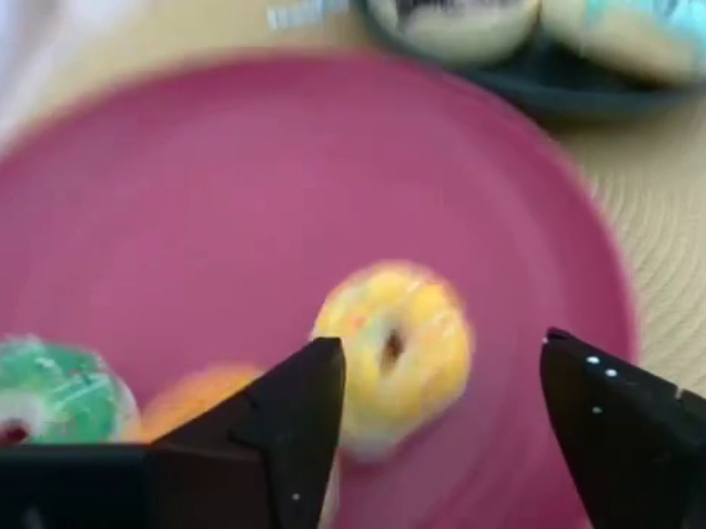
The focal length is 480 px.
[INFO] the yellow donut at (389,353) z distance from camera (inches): 4.8
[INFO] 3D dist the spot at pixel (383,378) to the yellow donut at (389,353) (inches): 0.3
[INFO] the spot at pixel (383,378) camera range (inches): 4.5
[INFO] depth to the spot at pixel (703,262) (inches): 6.2
